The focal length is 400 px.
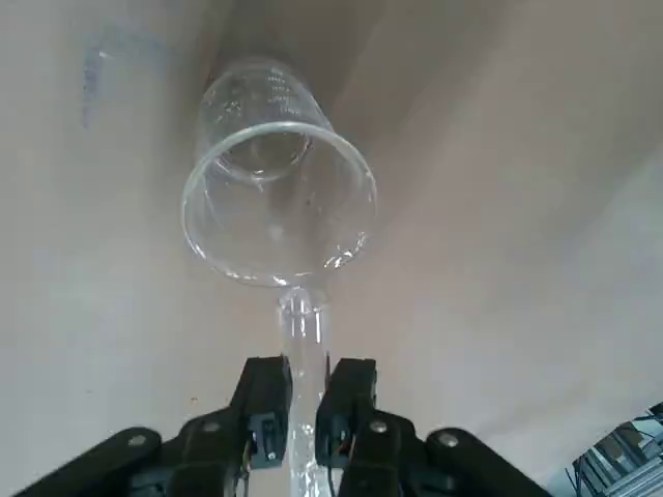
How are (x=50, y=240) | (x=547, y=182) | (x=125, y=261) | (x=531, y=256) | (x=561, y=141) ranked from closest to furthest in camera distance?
(x=50, y=240) → (x=125, y=261) → (x=561, y=141) → (x=547, y=182) → (x=531, y=256)

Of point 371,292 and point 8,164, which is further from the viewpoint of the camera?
point 371,292

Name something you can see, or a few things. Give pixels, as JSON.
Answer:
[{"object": "test tube", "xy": [299, 343]}]

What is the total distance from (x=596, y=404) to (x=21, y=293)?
2.472 feet

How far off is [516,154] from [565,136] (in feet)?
0.128

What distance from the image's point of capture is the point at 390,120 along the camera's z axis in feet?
0.823

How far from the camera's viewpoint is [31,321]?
0.909ft

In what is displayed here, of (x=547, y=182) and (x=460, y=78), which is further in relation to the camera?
(x=547, y=182)

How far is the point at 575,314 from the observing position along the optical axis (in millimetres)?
447

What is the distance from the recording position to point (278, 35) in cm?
20.7

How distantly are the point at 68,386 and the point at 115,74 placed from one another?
0.259 meters

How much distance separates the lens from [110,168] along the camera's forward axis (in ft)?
0.746

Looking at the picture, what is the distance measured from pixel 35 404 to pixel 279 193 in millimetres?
278

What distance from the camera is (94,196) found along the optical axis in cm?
23.5

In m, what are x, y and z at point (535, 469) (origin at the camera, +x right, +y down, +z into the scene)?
(0.380, 0.412, 0.753)

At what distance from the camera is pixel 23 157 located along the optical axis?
21.3cm

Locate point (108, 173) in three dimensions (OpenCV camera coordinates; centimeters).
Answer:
(-13.0, -4.6, 22.9)

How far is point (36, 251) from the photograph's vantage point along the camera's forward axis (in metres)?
0.247
